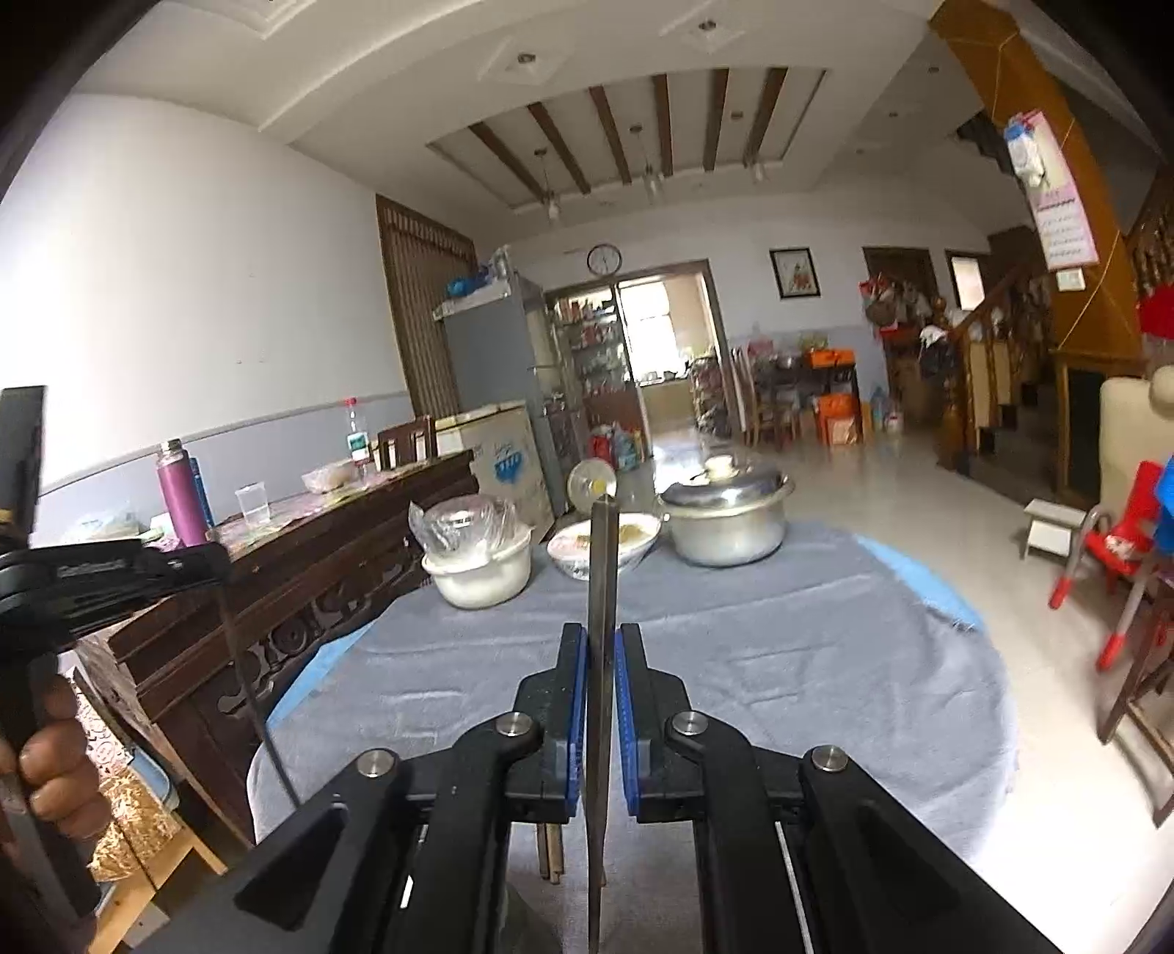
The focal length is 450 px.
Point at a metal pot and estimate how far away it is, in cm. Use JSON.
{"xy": [727, 518], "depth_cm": 59.8}
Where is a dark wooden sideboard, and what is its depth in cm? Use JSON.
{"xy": [303, 588], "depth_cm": 58.0}
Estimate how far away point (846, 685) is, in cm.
34.0
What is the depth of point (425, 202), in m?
2.700
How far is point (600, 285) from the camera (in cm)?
438.1
